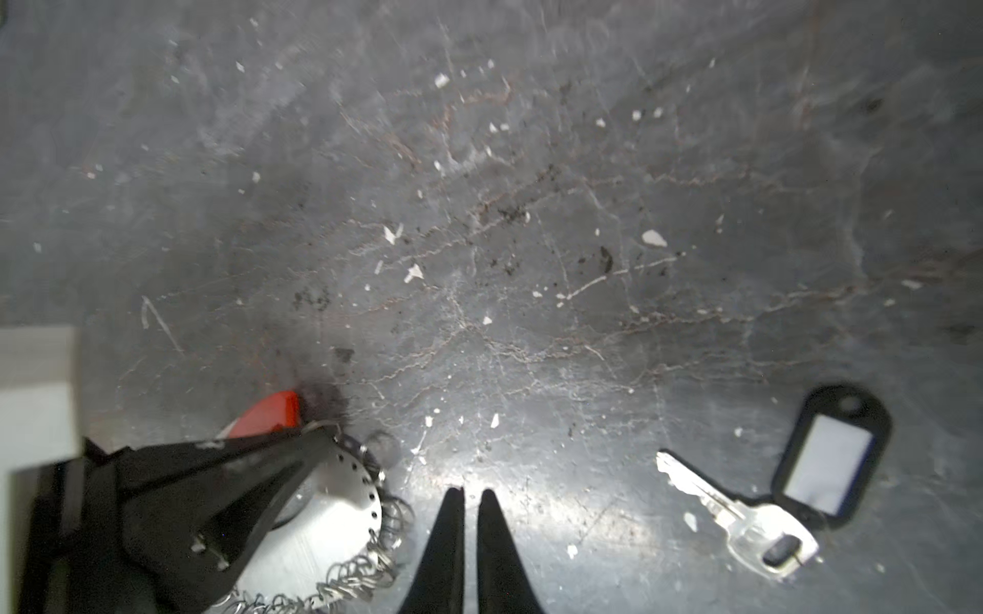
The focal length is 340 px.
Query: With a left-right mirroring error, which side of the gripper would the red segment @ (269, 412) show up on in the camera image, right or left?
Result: Right.
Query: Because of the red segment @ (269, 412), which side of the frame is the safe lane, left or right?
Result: Right.
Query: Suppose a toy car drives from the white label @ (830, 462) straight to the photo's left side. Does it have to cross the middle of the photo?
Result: Yes.
